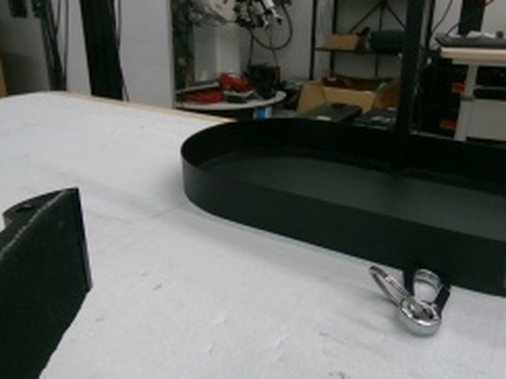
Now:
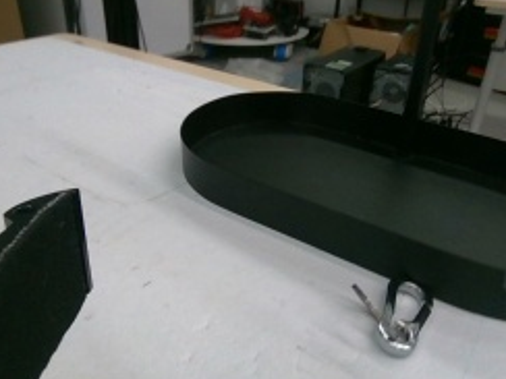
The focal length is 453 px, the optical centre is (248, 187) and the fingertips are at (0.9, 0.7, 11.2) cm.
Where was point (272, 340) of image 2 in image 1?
[294, 329]
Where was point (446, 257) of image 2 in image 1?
[459, 238]
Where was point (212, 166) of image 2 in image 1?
[217, 178]
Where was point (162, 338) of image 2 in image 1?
[180, 333]
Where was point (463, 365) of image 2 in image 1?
[491, 340]
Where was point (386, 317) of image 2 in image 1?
[409, 297]
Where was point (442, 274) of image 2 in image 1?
[456, 261]
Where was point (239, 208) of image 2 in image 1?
[245, 218]
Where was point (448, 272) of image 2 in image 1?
[462, 258]
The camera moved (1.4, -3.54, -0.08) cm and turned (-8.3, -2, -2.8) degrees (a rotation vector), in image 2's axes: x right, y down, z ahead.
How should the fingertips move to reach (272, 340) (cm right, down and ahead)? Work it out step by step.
Match in image 1: (294, 329)
Lens distortion: small
Corrected for the turn = (294, 329) rotated by (8.3, 2, 2.8) degrees = (303, 262)
Disparity in y = 262 - 340 = -78 px
Pixels from centre = 262 - 187 = 75 px
Depth = (focal length · move down - pixels from centre · move ahead) / disparity = (453 · (-3.54) - 75 · (-0.08)) / (-78) = (-1603.62 - (-6)) / (-78) = -1597.62 / (-78) = 20.5 cm
Right of the camera = (x - centre x) · depth / focal length = (272 - 248) · 20.5 / 453 = 1.1 cm
Down from the camera = (y - centre y) · depth / focal length = (340 - 187) · 20.5 / 453 = 6.9 cm
Offset = (right, down, depth) - fingertips = (1.1, 6.9, 20.5) - (0.9, 0.7, 11.2) = (0.2, 6.2, 9.3) cm
Would the fingertips close on that exact spot? no
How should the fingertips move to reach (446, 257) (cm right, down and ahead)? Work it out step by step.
Match in image 1: (459, 238)
Lens distortion: small
Corrected for the turn = (459, 238) rotated by (8.3, 2, 2.8) degrees = (476, 183)
Disparity in y = 183 - 257 = -74 px
Pixels from centre = 183 - 187 = -4 px
Depth = (focal length · move down - pixels from centre · move ahead) / disparity = (453 · (-3.54) - (-4) · (-0.08)) / (-74) = (-1603.62 - 0.32) / (-74) = -1603.94 / (-74) = 21.7 cm
Right of the camera = (x - centre x) · depth / focal length = (446 - 248) · 21.7 / 453 = 9.5 cm
Down from the camera = (y - centre y) · depth / focal length = (257 - 187) · 21.7 / 453 = 3.4 cm
Offset = (right, down, depth) - fingertips = (9.5, 3.4, 21.7) - (0.9, 0.7, 11.2) = (8.6, 2.7, 10.5) cm
Would the fingertips close on that exact spot? no
